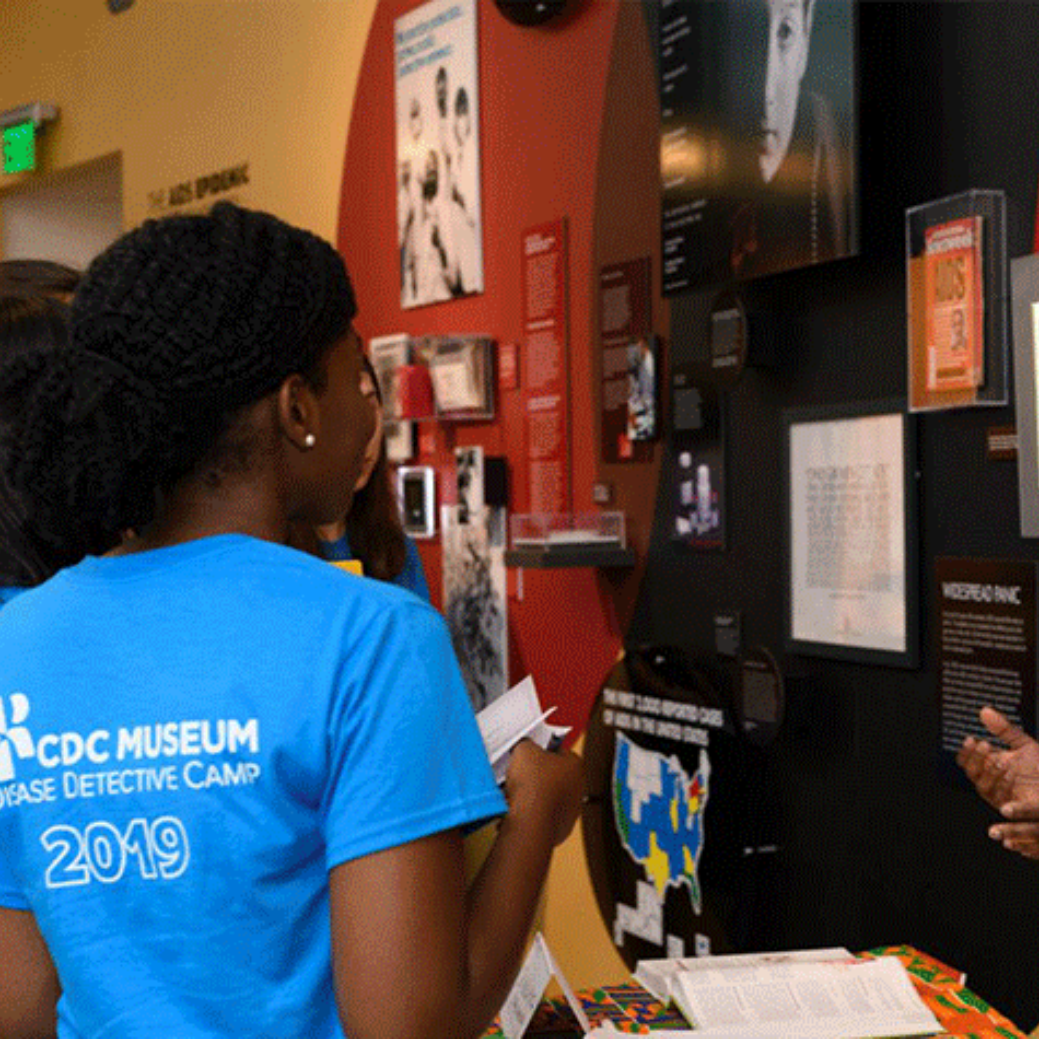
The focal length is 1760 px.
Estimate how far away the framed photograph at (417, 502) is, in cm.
536.7
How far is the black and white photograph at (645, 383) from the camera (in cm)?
434.8
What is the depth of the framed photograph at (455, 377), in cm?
508.4
